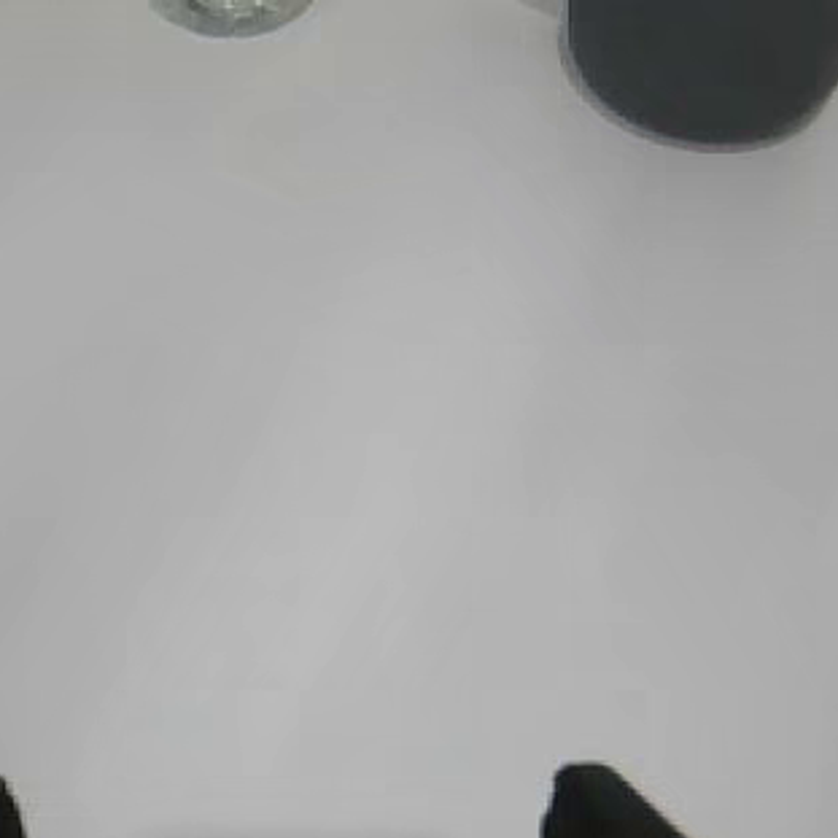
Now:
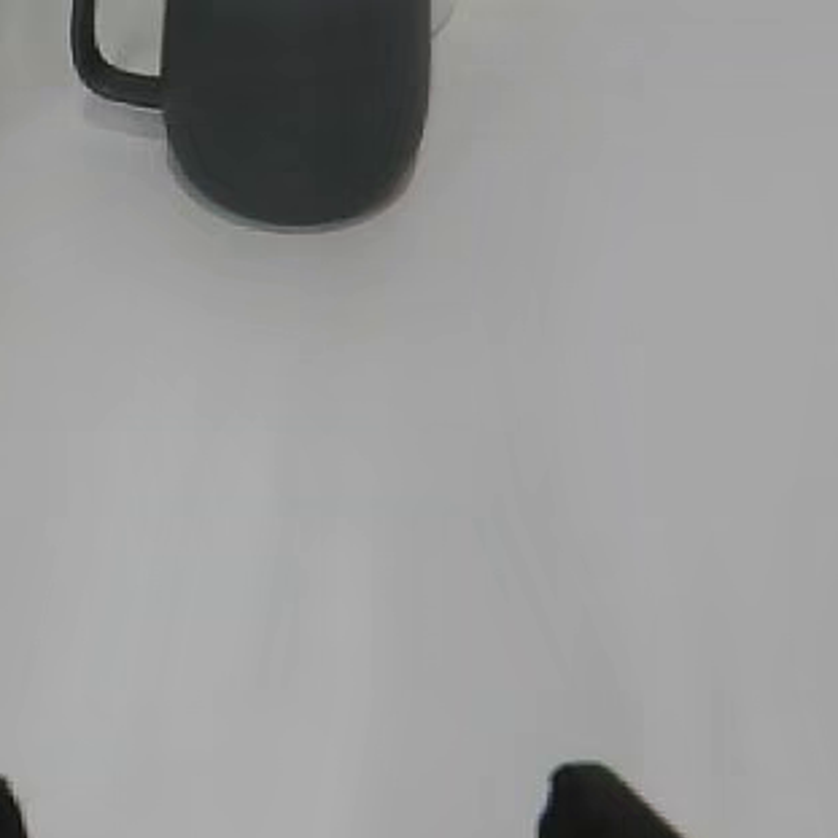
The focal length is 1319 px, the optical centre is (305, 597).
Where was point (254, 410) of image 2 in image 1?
[596, 336]
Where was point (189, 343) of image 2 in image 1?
[543, 247]
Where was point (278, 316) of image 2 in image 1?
[645, 237]
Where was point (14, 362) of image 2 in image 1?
[358, 230]
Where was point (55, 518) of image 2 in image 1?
[365, 406]
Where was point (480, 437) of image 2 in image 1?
out of view
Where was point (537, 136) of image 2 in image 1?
out of view
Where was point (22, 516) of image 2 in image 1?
[333, 396]
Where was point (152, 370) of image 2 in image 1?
[497, 268]
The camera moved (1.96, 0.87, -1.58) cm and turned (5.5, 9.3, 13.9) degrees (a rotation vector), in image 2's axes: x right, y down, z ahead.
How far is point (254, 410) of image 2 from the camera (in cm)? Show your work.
In image 1: (596, 336)
Lens distortion: small
Corrected for the turn = (596, 336) rotated by (-5.5, -9.3, -13.9) degrees = (323, 434)
Parallax in x = 323 - 254 = 69 px
Pixels from centre = 323 - 305 = 18 px
Depth = (focal length × move right - pixels from centre × move ahead) / parallax = (1319 × 1.96 - 18 × (-1.58)) / 69 = (2585.24 - (-28.44)) / 69 = 2613.68 / 69 = 37.9 cm
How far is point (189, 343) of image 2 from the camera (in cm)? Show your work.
In image 1: (543, 247)
Lens distortion: small
Corrected for the turn = (543, 247) rotated by (-5.5, -9.3, -13.9) degrees = (253, 362)
Parallax in x = 253 - 189 = 64 px
Pixels from centre = 253 - 305 = -52 px
Depth = (focal length × move right - pixels from centre × move ahead) / parallax = (1319 × 1.96 - (-52) × (-1.58)) / 64 = (2585.24 - 82.16) / 64 = 2503.08 / 64 = 39.1 cm
